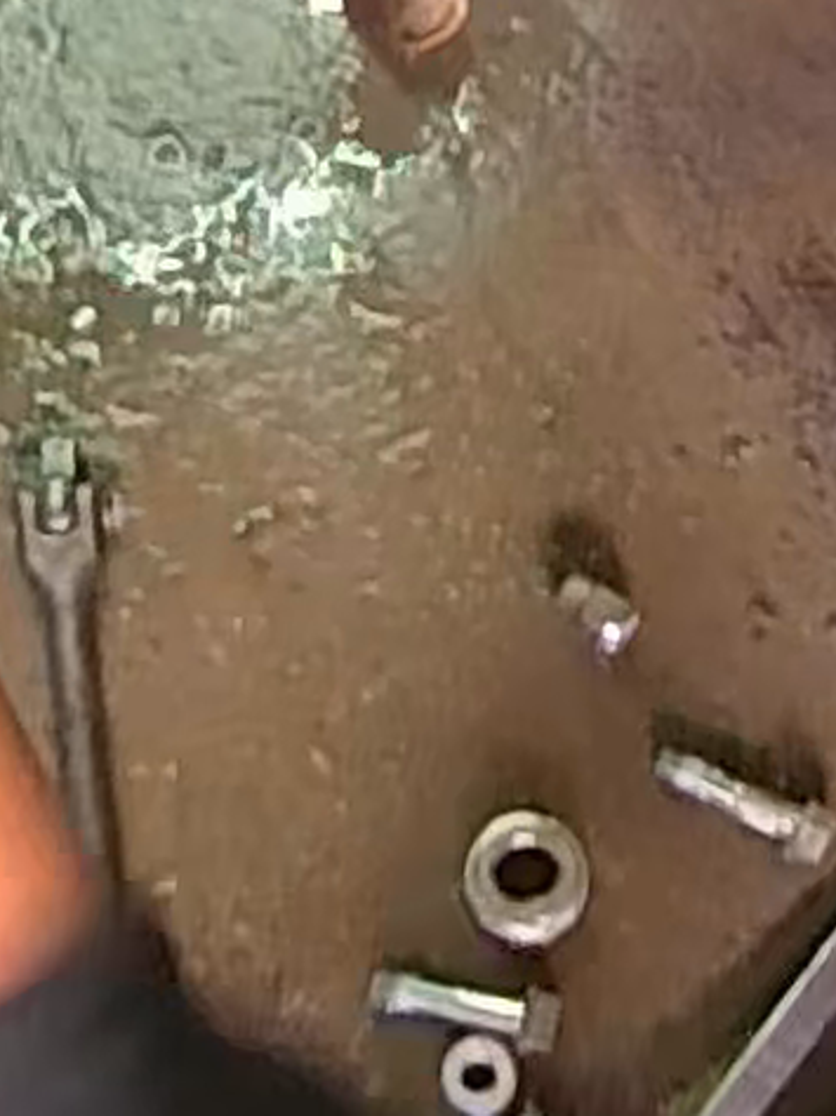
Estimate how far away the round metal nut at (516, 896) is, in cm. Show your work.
Endpoints: (524, 808), (524, 949)
Physical size ~ 4.6 cm
Apparent size = 949 - 808 = 141 px
Focal length ~ 1810 px
Depth = focal length * physical size / apparent size = 1810 * 4.6 / 141 = 59.0 cm
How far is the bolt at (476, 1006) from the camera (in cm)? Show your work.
Endpoints: (370, 981), (559, 1028)
Physical size ~ 6.3 cm
Apparent size = sqrt((559 - 370)**2 + (1028 - 981)**2) = 195 px
Depth = focal length * physical size / apparent size = 1810 * 6.3 / 195 = 58.5 cm
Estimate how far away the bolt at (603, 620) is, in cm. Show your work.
Endpoints: (567, 575), (628, 645)
Physical size ~ 3.2 cm
Apparent size = sqrt((628 - 567)**2 + (645 - 575)**2) = 93 px
Depth = focal length * physical size / apparent size = 1810 * 3.2 / 93 = 62.3 cm
